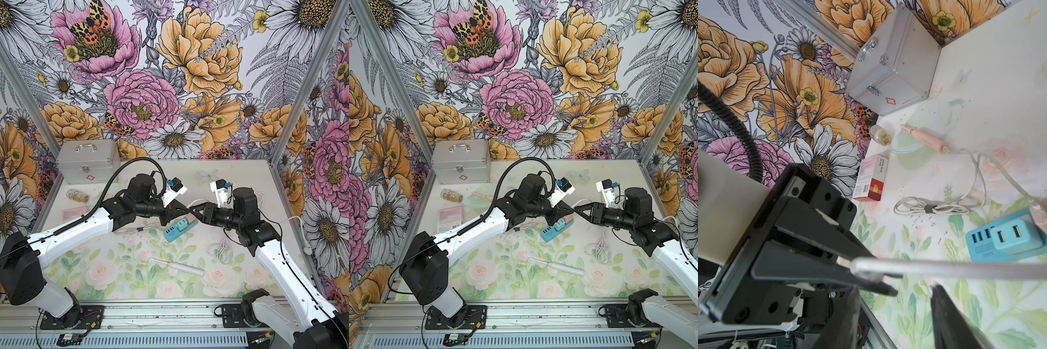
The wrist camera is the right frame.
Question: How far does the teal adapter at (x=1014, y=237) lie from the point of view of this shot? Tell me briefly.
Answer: 21.9 centimeters from the camera.

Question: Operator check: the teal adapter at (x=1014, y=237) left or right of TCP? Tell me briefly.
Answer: Right for the teal adapter at (x=1014, y=237).

